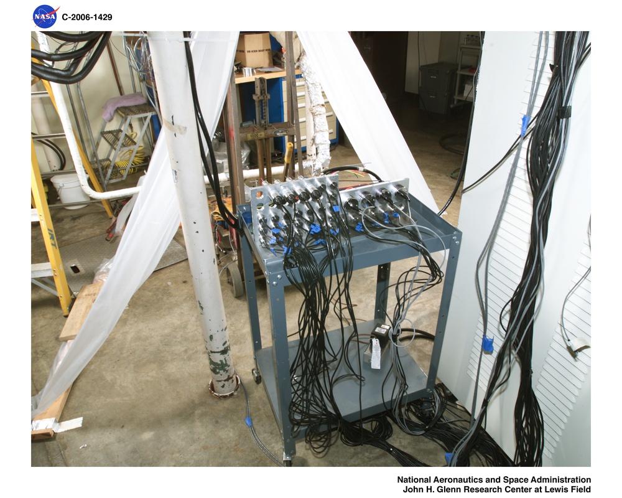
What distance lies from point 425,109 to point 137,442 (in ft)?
17.9

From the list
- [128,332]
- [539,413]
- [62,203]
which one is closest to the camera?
[539,413]

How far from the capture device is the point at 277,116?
4145 millimetres

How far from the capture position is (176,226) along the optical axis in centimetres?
185

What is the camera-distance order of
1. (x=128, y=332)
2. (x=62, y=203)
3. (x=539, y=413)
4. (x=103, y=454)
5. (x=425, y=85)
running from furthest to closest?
(x=425, y=85)
(x=62, y=203)
(x=128, y=332)
(x=103, y=454)
(x=539, y=413)

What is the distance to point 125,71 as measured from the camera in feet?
13.2

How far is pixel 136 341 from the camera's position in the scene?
232cm

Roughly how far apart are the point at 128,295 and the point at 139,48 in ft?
5.78

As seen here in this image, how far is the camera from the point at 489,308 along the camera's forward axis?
5.27ft

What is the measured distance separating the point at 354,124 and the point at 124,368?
162cm

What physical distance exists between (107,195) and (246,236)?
1.62 meters

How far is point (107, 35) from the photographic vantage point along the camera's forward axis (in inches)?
48.6

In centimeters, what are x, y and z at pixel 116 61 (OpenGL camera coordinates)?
(-177, 170, -393)

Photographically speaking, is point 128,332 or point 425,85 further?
point 425,85

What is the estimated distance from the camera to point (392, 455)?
5.63 feet

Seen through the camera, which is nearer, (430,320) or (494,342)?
(494,342)

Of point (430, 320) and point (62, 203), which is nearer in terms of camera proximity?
point (430, 320)

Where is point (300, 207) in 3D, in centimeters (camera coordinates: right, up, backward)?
(-4, 14, -148)

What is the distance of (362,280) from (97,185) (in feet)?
7.27

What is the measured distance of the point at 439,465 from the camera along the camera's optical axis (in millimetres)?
1679

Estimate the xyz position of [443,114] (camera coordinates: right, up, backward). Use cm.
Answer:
(174, 177, -567)

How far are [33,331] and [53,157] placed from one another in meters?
2.04

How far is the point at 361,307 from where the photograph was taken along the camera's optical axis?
256 cm
